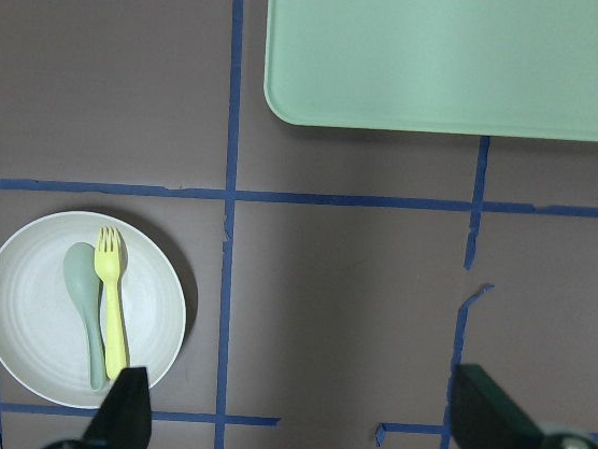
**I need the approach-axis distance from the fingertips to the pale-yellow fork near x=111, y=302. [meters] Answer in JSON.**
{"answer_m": 0.320}

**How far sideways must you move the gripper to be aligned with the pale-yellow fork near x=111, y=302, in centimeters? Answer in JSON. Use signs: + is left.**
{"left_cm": 16.6}

